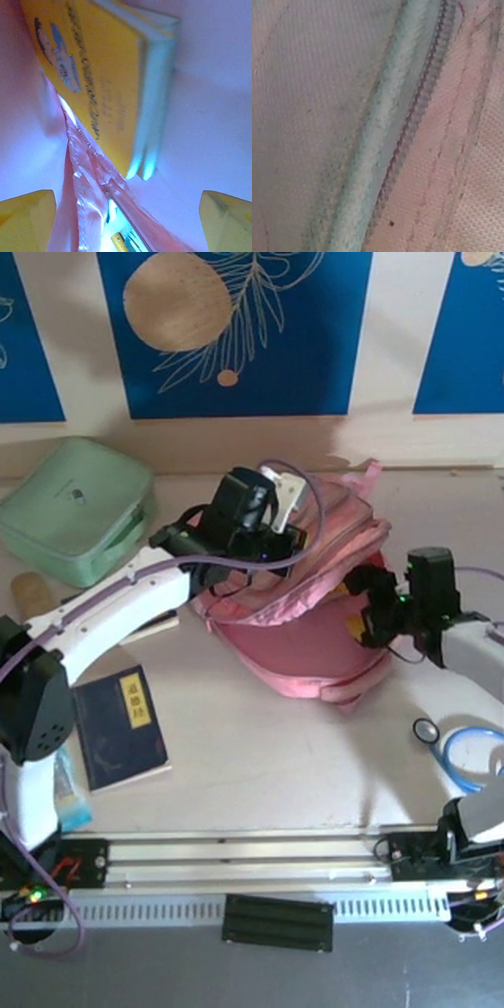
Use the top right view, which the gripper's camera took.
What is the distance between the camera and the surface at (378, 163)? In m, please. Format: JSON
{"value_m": 0.079}
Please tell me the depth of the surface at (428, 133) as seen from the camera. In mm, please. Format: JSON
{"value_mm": 100}
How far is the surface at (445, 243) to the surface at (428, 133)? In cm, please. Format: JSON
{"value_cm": 2.2}
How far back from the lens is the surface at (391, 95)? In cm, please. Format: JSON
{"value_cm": 8.2}
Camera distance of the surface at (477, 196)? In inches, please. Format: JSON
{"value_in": 3.9}
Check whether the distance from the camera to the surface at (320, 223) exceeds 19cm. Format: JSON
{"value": false}
